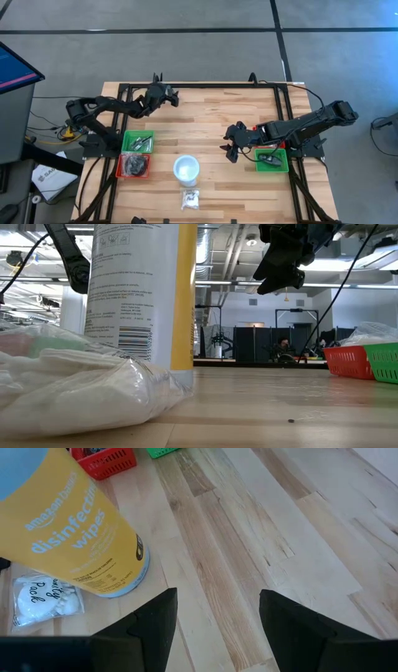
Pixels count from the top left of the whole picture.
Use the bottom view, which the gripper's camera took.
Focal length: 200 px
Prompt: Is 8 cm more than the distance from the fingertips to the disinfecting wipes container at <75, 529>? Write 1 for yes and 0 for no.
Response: 0

